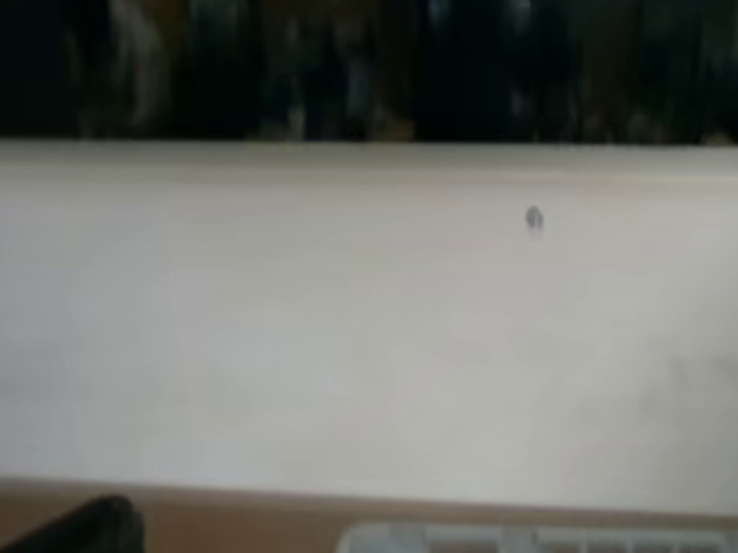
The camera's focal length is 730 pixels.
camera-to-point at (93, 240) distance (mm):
816
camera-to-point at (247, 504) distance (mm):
851
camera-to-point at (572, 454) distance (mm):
762
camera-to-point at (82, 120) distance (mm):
771
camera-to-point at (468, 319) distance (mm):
743
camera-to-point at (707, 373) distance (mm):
700
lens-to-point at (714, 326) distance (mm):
683
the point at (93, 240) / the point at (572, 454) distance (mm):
551
